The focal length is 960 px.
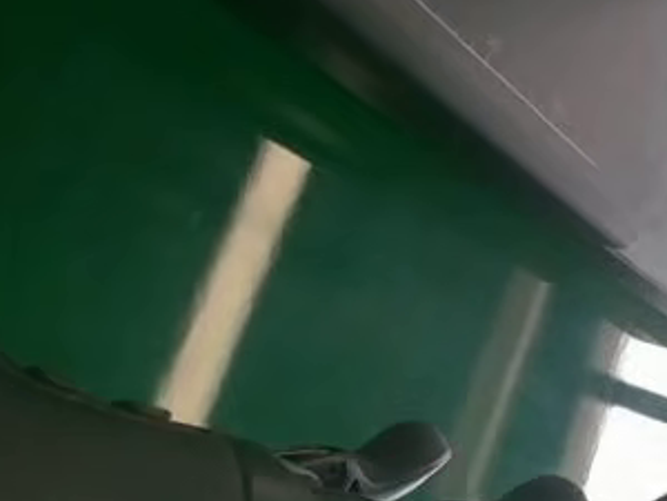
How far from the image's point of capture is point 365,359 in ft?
1.464

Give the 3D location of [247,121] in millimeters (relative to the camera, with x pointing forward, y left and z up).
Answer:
(375, 30, 48)

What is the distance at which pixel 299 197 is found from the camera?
399 mm

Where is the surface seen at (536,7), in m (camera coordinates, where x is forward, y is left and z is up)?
(0.354, -0.076, 0.091)

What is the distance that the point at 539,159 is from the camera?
377 millimetres

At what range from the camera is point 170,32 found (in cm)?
34.4

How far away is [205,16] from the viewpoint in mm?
349

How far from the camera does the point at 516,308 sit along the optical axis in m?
0.507

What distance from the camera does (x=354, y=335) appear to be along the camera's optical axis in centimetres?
43.7

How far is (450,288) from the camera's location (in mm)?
469

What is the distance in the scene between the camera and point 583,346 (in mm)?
558

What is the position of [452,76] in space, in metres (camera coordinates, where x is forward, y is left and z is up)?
(0.335, -0.042, 0.061)
